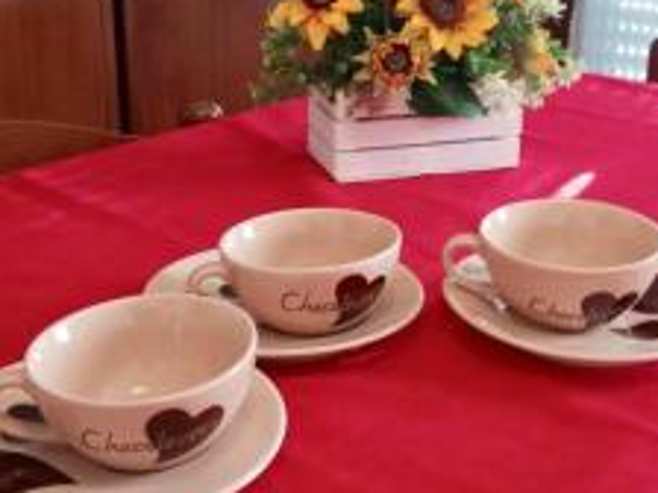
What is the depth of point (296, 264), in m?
0.78
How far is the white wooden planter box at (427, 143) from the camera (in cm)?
115.4
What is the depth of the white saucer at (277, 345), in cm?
81.5
